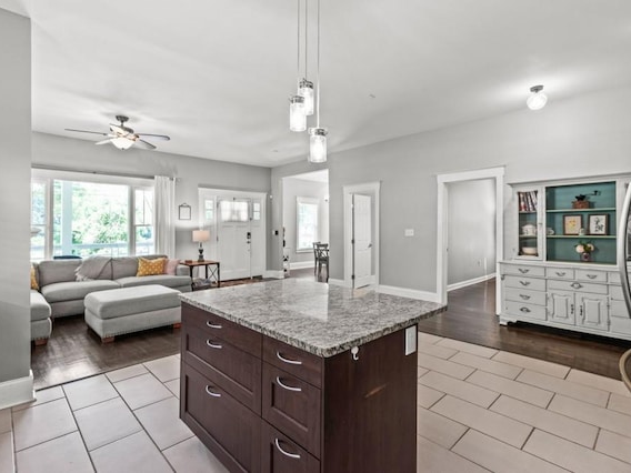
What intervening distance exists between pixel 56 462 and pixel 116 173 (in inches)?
218

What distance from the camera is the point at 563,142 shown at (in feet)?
13.1

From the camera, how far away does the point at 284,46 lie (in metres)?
2.94

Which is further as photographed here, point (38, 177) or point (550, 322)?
point (38, 177)

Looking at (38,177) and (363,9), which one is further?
(38,177)

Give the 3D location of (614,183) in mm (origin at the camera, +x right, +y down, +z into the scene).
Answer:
(3342, -588, 3677)

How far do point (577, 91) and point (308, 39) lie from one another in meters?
3.16

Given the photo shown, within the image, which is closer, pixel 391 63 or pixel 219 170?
pixel 391 63

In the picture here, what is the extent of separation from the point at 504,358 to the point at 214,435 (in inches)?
109

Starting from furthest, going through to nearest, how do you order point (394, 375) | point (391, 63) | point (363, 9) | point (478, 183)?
point (478, 183)
point (391, 63)
point (363, 9)
point (394, 375)

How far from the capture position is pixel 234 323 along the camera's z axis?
1.63 m

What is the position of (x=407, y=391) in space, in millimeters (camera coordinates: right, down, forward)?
(415, 697, 1527)

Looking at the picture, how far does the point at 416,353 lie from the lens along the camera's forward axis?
61.9 inches

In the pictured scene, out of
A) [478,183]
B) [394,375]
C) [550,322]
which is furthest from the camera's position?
[478,183]

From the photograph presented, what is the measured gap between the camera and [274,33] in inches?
109

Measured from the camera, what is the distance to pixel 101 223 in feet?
20.7

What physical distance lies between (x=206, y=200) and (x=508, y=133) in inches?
232

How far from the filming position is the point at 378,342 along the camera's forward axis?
1377 millimetres

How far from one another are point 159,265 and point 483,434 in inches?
212

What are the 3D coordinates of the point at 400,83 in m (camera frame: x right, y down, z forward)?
(0.91, -1.63, 3.63)

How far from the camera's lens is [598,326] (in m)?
3.53

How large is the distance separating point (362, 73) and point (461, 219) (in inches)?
188

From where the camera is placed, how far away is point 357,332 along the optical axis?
1300 millimetres
